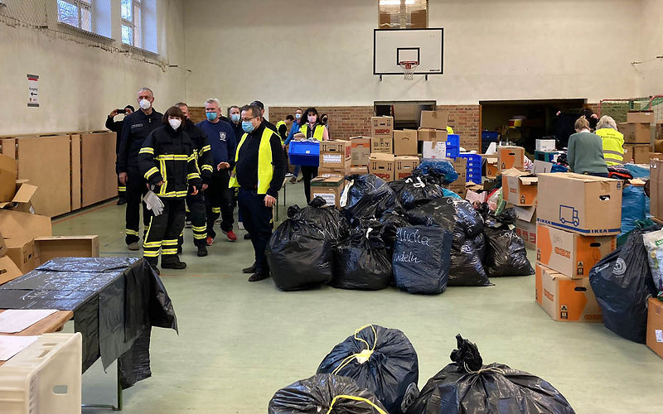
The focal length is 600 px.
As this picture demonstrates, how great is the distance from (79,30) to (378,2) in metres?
7.12

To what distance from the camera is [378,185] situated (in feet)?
18.8

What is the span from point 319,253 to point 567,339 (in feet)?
6.24

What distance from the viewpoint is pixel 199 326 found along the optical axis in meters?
4.02

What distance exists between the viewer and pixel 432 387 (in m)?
1.94

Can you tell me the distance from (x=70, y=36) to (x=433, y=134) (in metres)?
5.48

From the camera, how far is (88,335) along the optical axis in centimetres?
225

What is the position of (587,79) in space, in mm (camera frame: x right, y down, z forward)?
(5836, -2923, 13781)

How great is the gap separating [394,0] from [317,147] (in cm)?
828

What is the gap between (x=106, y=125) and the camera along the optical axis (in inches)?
369

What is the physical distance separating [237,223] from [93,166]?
2.81m

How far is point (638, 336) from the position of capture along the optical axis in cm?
366

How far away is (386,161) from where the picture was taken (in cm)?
711

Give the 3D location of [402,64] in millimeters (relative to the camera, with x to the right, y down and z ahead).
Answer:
(1577, -3163, 13438)

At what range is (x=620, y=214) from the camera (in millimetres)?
4039

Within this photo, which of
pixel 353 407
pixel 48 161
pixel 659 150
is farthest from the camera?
pixel 659 150

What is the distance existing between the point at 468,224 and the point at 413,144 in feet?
10.6

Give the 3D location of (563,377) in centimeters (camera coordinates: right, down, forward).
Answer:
(122, 90, 317)

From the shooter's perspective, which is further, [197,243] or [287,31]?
[287,31]

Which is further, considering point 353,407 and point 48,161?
point 48,161

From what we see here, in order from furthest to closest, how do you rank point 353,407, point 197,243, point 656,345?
point 197,243 → point 656,345 → point 353,407

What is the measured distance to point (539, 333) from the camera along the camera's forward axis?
3871 mm

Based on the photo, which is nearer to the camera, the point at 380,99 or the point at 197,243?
the point at 197,243
